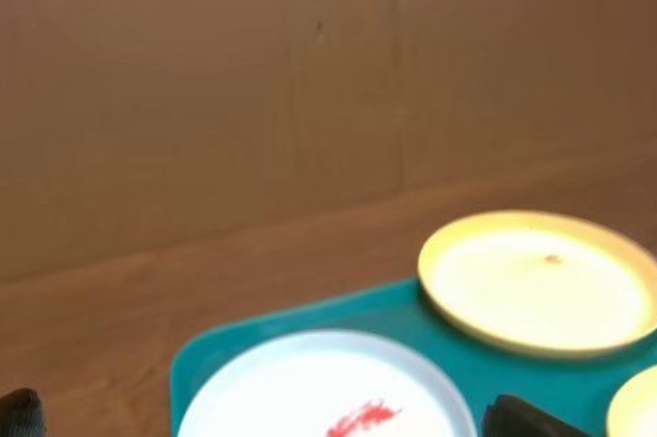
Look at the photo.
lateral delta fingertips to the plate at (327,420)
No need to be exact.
Right: 4 cm
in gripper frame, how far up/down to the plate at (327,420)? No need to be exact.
Down: 17 cm
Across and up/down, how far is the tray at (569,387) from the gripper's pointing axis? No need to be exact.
Right: 21 cm and down: 15 cm
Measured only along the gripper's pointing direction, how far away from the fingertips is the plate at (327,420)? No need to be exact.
16 cm
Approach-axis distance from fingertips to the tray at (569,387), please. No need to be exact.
17 cm
